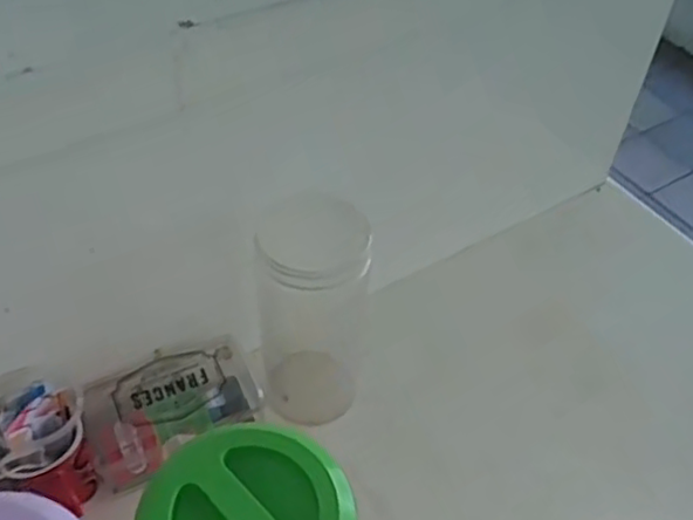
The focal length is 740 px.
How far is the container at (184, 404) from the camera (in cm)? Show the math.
Endpoints: (89, 446), (246, 366)
True span ≈ 15.2 cm
Apparent span = √((246 - 89)² + (446 - 366)²) = 176 px
Distance = focal length · true span / apparent span = 740 · 15.2 / 176 = 63.9 cm
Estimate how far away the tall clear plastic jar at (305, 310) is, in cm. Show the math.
Endpoints: (313, 194), (313, 426)
True span ≈ 19.8 cm
Apparent span = 426 - 194 = 232 px
Distance = focal length · true span / apparent span = 740 · 19.8 / 232 = 63.2 cm
